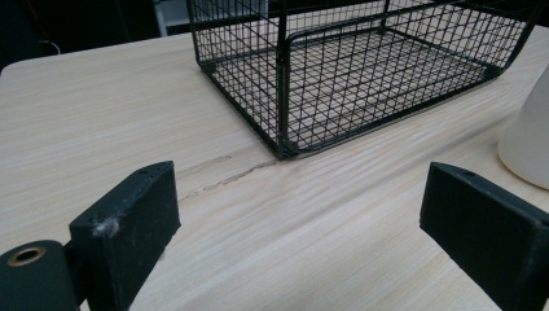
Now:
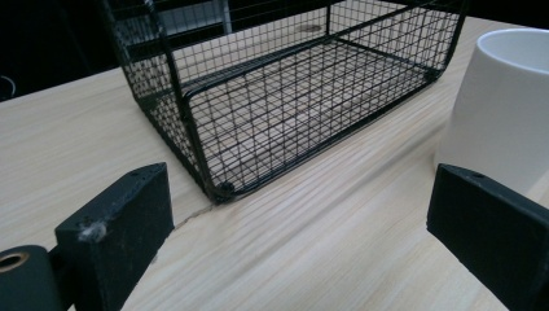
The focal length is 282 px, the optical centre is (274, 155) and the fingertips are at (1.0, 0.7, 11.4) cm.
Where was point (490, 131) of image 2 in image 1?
out of view
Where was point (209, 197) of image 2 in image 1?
[274, 151]
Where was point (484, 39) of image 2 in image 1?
out of view
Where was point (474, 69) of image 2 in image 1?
out of view
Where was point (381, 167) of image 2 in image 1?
[441, 148]
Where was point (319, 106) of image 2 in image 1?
[377, 86]
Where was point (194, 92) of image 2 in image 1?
[297, 35]
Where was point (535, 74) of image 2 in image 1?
out of view
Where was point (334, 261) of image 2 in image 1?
[398, 222]
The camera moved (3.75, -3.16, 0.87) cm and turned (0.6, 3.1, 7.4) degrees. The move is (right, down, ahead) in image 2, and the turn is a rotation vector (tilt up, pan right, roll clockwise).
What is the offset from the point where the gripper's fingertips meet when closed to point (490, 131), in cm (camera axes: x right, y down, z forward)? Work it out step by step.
Same point in image 1: out of view, so can't triangulate
Estimated depth: about 17.0 cm
Right of the camera = (x - centre x) * depth / focal length = (490 - 274) * 17.0 / 282 = 13.0 cm
Down from the camera = (y - centre y) * depth / focal length = (131 - 155) * 17.0 / 282 = -1.4 cm
Offset = (right, down, depth) - fingertips = (13.0, -1.4, 17.0) - (1.0, 0.7, 11.4) = (12.0, -2.1, 5.6) cm
Between the fingers? no
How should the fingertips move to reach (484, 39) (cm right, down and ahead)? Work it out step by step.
Same point in image 1: out of view, so can't triangulate
Estimated depth: about 17.9 cm
Right of the camera: about 13.5 cm
Down from the camera: about -7.5 cm
Offset = (right, down, depth) - fingertips = (13.5, -7.5, 17.9) - (1.0, 0.7, 11.4) = (12.5, -8.2, 6.5) cm
Between the fingers? no
